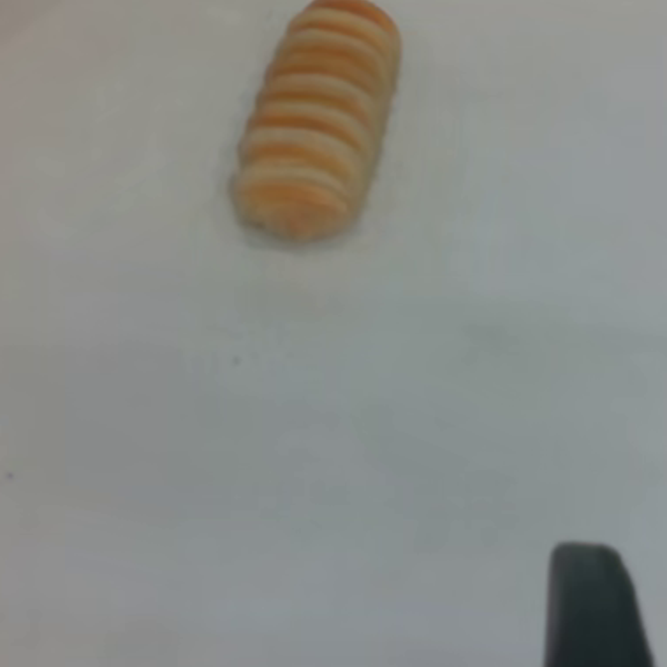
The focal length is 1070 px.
<question>Before the grasp: does the bread at pixel (x=315, y=129) fit within a 7.8 cm grip aperture?</question>
<answer>yes</answer>
<question>The bread at pixel (x=315, y=129) is how far from the camera in cm? Leave out the unit.</question>
<answer>49.3</answer>
